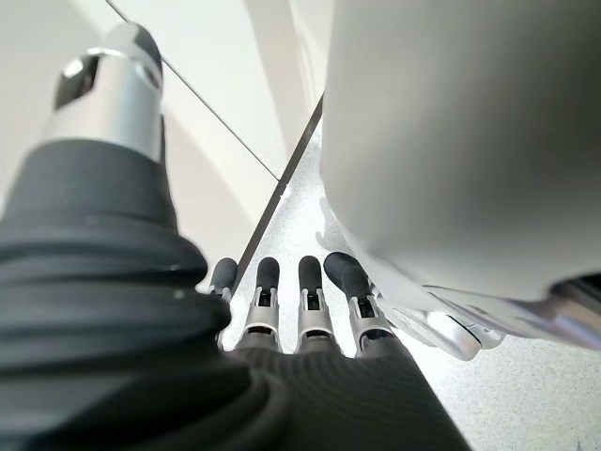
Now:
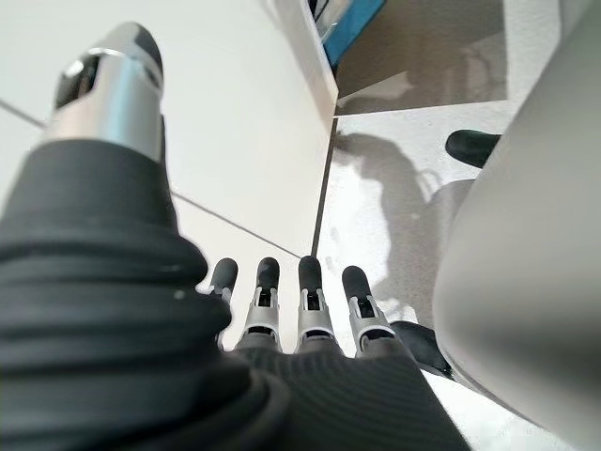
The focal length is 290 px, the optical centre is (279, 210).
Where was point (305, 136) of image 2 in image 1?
[307, 47]
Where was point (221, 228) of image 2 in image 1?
[188, 104]
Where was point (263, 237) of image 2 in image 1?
[232, 133]
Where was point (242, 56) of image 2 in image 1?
out of view
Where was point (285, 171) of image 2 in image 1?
[274, 75]
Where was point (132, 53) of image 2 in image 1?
on the gripper
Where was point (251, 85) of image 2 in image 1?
out of view
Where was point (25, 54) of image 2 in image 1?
out of view
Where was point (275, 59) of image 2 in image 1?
out of view
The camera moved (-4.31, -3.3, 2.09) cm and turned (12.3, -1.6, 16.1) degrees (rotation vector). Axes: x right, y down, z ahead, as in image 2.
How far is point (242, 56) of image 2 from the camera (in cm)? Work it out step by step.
Same point in image 1: out of view, so can't triangulate
Estimated depth ≈ 32.5 cm
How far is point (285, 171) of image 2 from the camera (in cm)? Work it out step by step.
Same point in image 1: (274, 75)
Lens distortion: small
Without the rotation = (274, 75) rotated by (-12.3, 1.6, -16.1) degrees = (256, 149)
Parallax in x = 256 - 285 = -29 px
Pixels from centre = 256 - 279 = -23 px
Depth = (focal length * move right - pixels from centre * move ahead) / parallax = (290 * (-4.31) - (-23) * 2.09) / (-29) = (-1249.9 - (-48.07)) / (-29) = -1201.83 / (-29) = 41.4 cm
